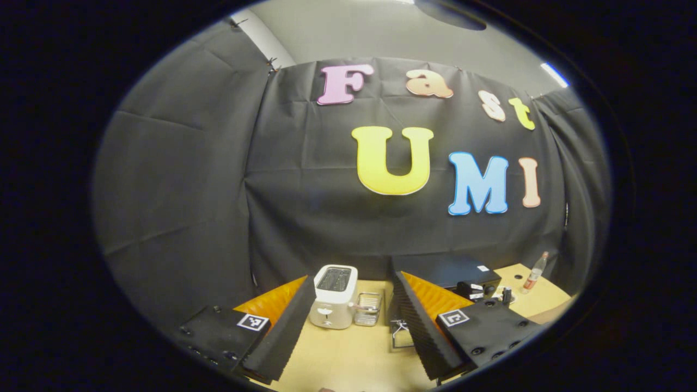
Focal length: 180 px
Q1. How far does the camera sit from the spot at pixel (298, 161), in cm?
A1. 74.7 cm.

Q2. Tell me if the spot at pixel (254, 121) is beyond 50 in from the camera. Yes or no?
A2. No.

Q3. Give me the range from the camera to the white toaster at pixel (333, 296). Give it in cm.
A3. 39.2 cm.

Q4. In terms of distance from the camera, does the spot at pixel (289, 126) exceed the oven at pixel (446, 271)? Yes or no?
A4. Yes.

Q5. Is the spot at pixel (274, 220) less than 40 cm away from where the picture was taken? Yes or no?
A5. No.

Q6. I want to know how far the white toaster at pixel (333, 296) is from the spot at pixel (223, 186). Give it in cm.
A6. 58.4 cm.

